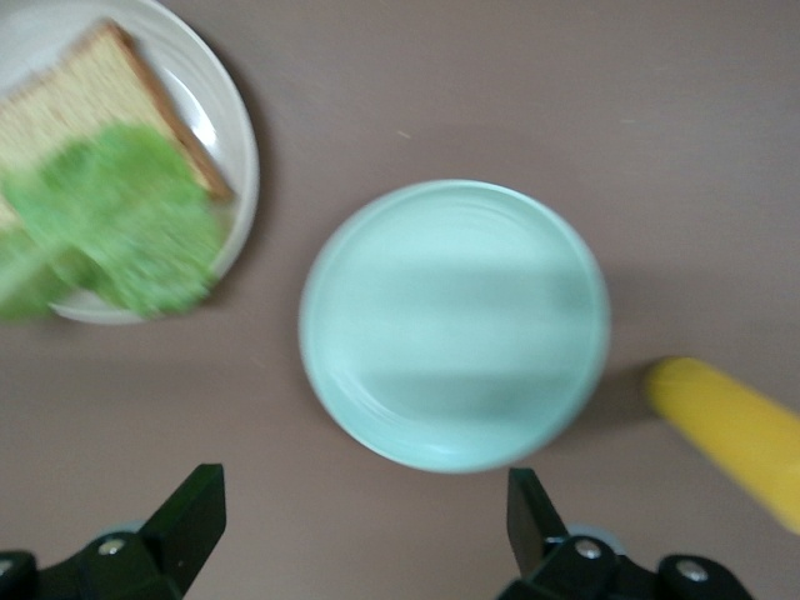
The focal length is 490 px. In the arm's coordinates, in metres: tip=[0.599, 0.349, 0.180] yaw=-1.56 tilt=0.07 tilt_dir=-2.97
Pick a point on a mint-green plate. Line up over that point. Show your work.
Mint-green plate: pixel (454, 306)
Spot straight below the gripper: (382, 341)
Error right in the image: about 0.050 m
Error up in the image: about 0.023 m
Image right, in the arm's axes = (cos(yaw), sin(yaw)) = (cos(-1.56), sin(-1.56)) = (0.011, -1.000)
Image up, in the arm's axes = (-sin(yaw), cos(yaw)) = (1.000, 0.011)
Move = error right * image right + error up * image up = 0.050 * (0.011, -1.000) + 0.023 * (1.000, 0.011) = (0.024, -0.050) m
New position = tip + move = (0.599, 0.349) + (0.024, -0.050) = (0.623, 0.299) m
Distance to move = sqrt(0.024^2 + (-0.050)^2) = 0.055 m
Lined up already (within 0.02 m)? 0.055 >= 0.02, so no
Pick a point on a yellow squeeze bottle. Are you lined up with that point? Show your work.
Yellow squeeze bottle: pixel (743, 430)
Spot straight below the gripper: (382, 341)
Error right in the image: about 0.195 m
Error up in the image: about -0.028 m
Image right, in the arm's axes = (cos(yaw), sin(yaw)) = (cos(-1.56), sin(-1.56)) = (0.011, -1.000)
Image up, in the arm's axes = (-sin(yaw), cos(yaw)) = (1.000, 0.011)
Move = error right * image right + error up * image up = 0.195 * (0.011, -1.000) + (-0.028) * (1.000, 0.011) = (-0.026, -0.195) m
New position = tip + move = (0.599, 0.349) + (-0.026, -0.195) = (0.573, 0.154) m
Distance to move = sqrt((-0.026)^2 + (-0.195)^2) = 0.197 m
Lined up (within 0.02 m)? 0.197 >= 0.02, so no
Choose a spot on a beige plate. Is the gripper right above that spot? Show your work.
Beige plate: pixel (38, 28)
Spot straight below the gripper: (382, 341)
Error right in the image: about -0.200 m
Error up in the image: about 0.199 m
Image right, in the arm's axes = (cos(yaw), sin(yaw)) = (cos(-1.56), sin(-1.56)) = (0.011, -1.000)
Image up, in the arm's axes = (-sin(yaw), cos(yaw)) = (1.000, 0.011)
Move = error right * image right + error up * image up = -0.200 * (0.011, -1.000) + 0.199 * (1.000, 0.011) = (0.197, 0.202) m
New position = tip + move = (0.599, 0.349) + (0.197, 0.202) = (0.796, 0.551) m
Distance to move = sqrt(0.197^2 + 0.202^2) = 0.282 m
Lined up (within 0.02 m)? 0.282 >= 0.02, so no
